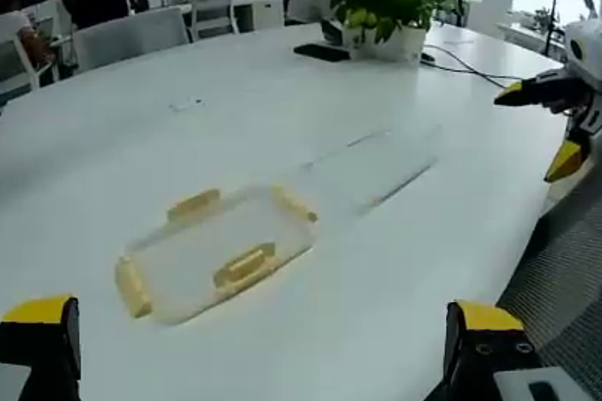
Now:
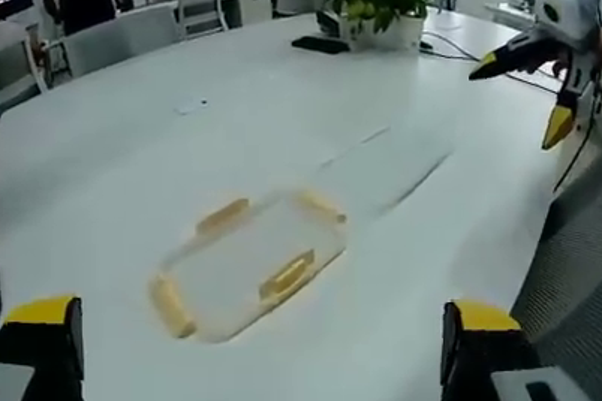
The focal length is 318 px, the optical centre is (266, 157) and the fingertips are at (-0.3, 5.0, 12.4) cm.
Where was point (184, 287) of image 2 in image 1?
[146, 269]
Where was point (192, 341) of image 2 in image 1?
[147, 322]
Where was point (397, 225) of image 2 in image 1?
[371, 227]
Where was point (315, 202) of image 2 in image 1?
[286, 199]
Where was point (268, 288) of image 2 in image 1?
[223, 276]
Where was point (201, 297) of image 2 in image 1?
[161, 280]
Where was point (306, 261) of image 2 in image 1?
[265, 252]
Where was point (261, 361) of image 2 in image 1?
[210, 347]
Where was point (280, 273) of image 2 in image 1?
[235, 262]
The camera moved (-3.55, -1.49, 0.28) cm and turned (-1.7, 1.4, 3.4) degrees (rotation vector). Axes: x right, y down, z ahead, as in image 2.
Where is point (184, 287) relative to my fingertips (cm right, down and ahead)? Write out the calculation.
Same point in image 1: (146, 269)
Lens distortion: too large to triangulate
Depth ≈ 27.1 cm
Right of the camera ≈ -7.6 cm
Down from the camera ≈ 12.0 cm
Offset = (right, down, depth) - fingertips = (-7.6, 12.0, 27.1) - (-0.3, 5.0, 12.4) = (-7.3, 7.0, 14.7) cm
Is that point where the fingertips would close? no
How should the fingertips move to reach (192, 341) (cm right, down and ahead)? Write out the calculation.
Same point in image 1: (147, 322)
Lens distortion: too large to triangulate
Depth ≈ 22.6 cm
Right of the camera ≈ -6.1 cm
Down from the camera ≈ 15.2 cm
Offset = (right, down, depth) - fingertips = (-6.1, 15.2, 22.6) - (-0.3, 5.0, 12.4) = (-5.8, 10.2, 10.2) cm
Is that point where the fingertips would close? no
